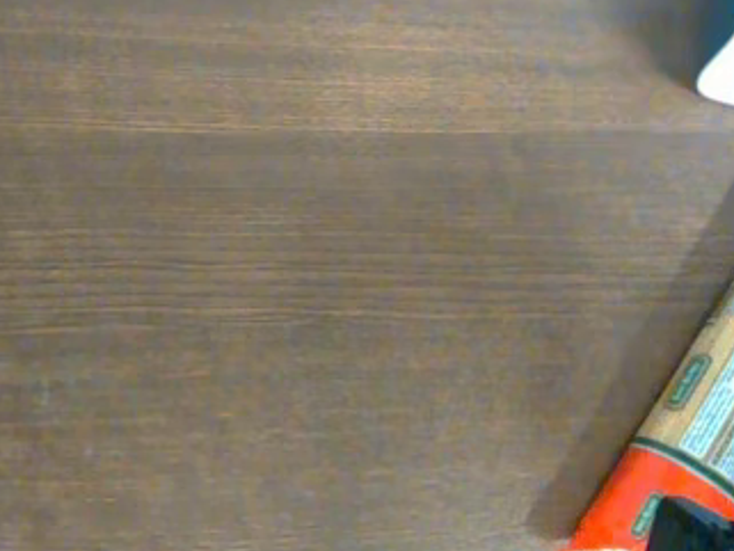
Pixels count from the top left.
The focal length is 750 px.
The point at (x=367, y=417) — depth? I'd estimate 36.9 cm.
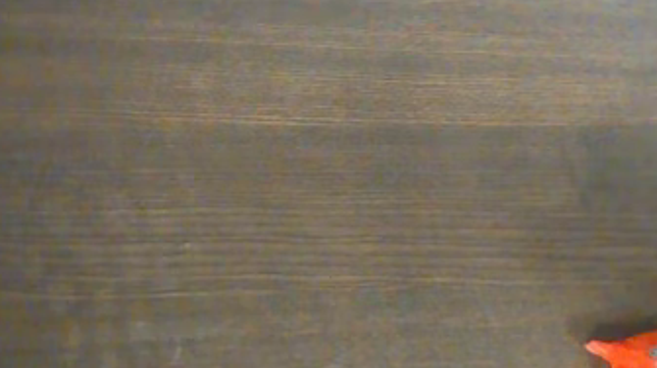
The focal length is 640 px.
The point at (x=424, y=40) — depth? I'd estimate 42.9 cm.
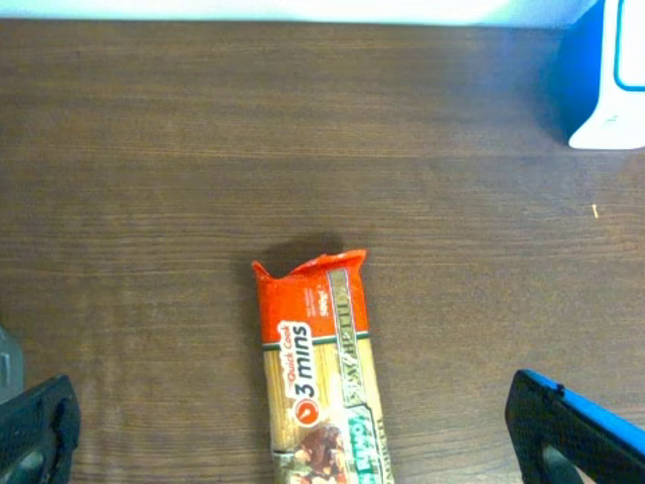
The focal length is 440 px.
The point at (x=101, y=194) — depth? I'd estimate 37.1 cm.
